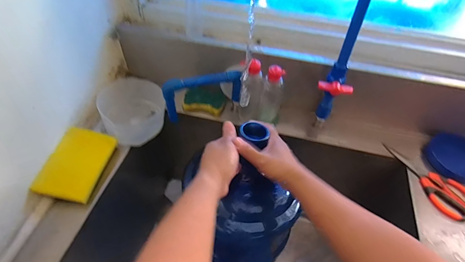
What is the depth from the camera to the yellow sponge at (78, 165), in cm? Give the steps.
Edges: (92, 130), (56, 198)
Actual size parallel to the image plane ~ 15.0 cm
Size in pixels = sqrt((92 - 56)**2 + (198 - 130)**2) = 77 px
Focal length ~ 290 px
Distance from the camera = focal length * actual size / size in pixels = 290 * 15.0 / 77 = 56.5 cm
